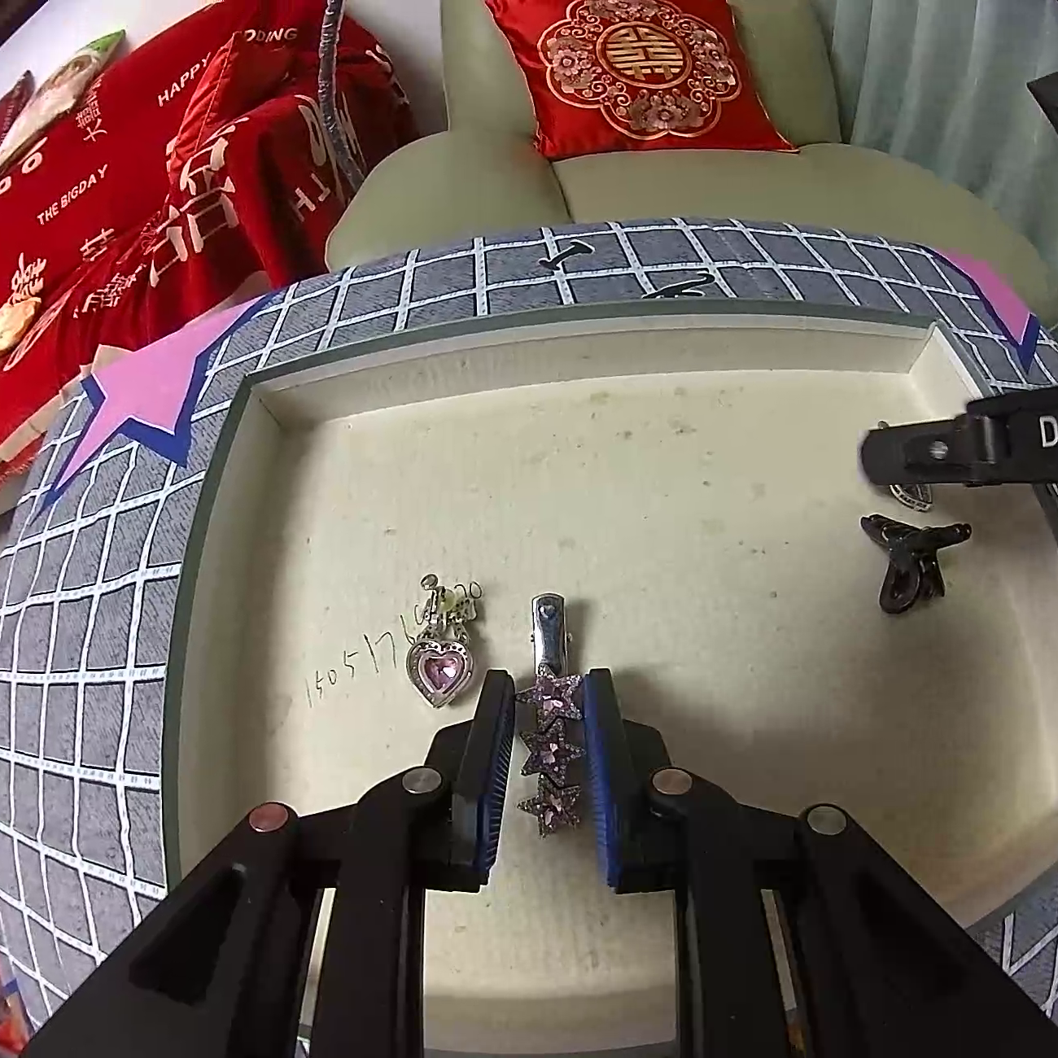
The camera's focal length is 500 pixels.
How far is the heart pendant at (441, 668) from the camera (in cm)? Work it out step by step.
Real span ≈ 1.8 cm
Edge pixels: (417, 641), (461, 690)
Span in the image = √((461 - 417)² + (690 - 641)²) = 66 px
Depth = focal length × real span / span in the image = 500 × 1.8 / 66 = 13.6 cm
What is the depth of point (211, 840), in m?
0.101
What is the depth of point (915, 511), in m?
0.149
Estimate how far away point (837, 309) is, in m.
0.156
